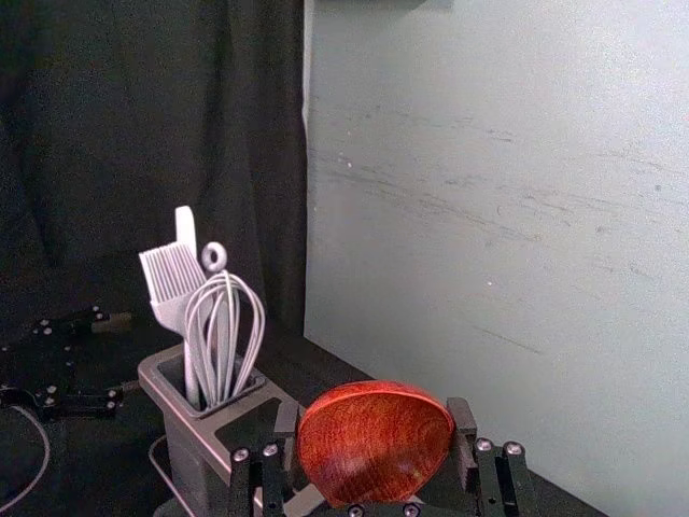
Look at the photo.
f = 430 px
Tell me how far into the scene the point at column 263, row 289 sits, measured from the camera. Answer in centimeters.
roughly 99.0 centimeters
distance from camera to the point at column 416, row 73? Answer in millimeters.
roughly 699 millimeters
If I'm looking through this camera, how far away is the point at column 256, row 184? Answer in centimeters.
roughly 89.0 centimeters
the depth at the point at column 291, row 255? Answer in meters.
roughly 0.954 meters
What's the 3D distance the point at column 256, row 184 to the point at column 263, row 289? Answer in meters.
roughly 0.248 meters
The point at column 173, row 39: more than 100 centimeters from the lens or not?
no
